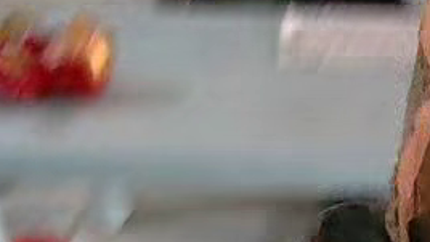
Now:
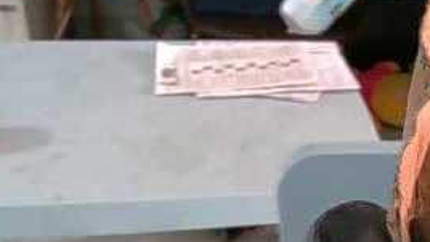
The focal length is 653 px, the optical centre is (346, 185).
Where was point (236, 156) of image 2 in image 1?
[355, 126]
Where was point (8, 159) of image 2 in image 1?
[143, 117]
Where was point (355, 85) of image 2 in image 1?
out of view
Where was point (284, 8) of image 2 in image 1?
out of view
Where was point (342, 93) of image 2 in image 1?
out of view
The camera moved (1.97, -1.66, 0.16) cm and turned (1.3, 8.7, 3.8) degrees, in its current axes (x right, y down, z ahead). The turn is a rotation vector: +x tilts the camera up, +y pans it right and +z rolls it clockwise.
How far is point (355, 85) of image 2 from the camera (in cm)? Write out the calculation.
In image 1: out of view, so can't triangulate
Depth ≈ 103.8 cm
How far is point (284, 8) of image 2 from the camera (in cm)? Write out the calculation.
In image 1: out of view, so can't triangulate
Depth ≈ 142.1 cm
